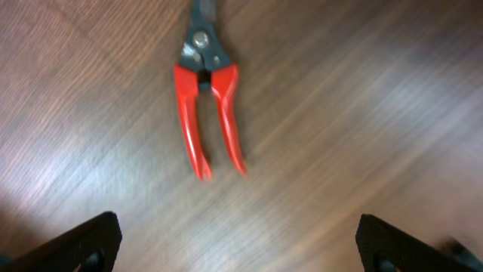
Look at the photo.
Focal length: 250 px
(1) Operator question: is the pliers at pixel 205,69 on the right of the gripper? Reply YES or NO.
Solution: NO
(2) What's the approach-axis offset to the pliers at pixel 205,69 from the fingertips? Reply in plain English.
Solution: Something like 12.7 cm.
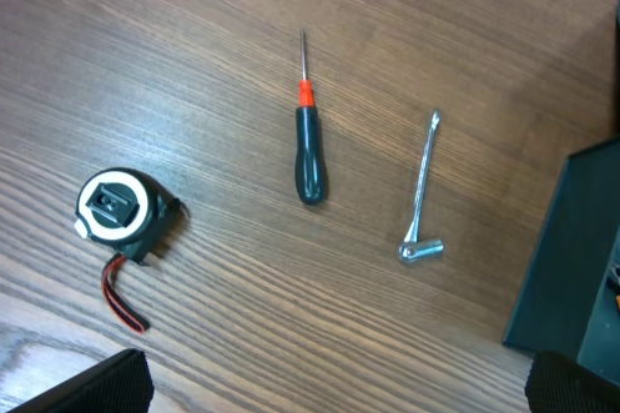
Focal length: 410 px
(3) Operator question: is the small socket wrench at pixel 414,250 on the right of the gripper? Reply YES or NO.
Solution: YES
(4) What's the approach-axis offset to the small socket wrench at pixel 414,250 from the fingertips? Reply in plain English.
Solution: Something like 20.4 cm.
